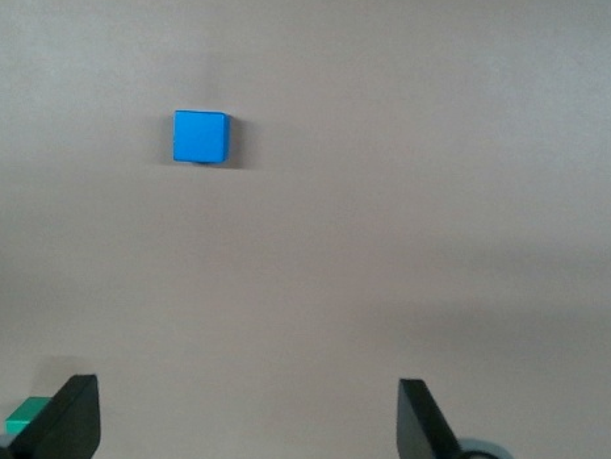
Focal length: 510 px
Input: Quick one: depth of the spot at pixel <103, 154>? Report lengths in cm. Tell me briefly.
Output: 53.7 cm or so.
Input: please estimate depth for the spot at pixel <309, 101>
Report lengths in cm. Tell me briefly.
Output: It's about 52.8 cm away.
Input: depth of the spot at pixel <206, 272>
Report lengths in cm. Tell me briefly.
Output: That's 56.3 cm.
